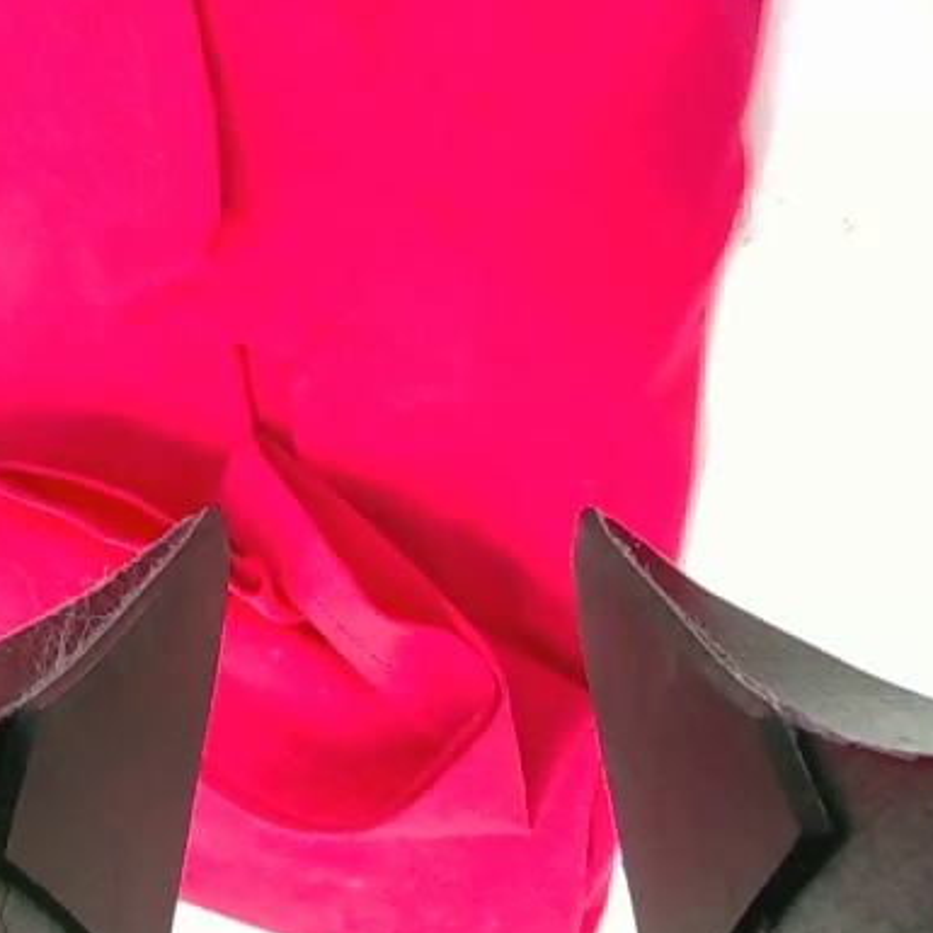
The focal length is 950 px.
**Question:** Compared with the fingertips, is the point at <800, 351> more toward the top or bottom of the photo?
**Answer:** top

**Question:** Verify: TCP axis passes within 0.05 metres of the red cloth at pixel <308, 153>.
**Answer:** yes

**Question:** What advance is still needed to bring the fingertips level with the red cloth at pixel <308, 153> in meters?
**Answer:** 0.112 metres

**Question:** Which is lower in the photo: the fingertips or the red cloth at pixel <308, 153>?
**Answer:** the fingertips

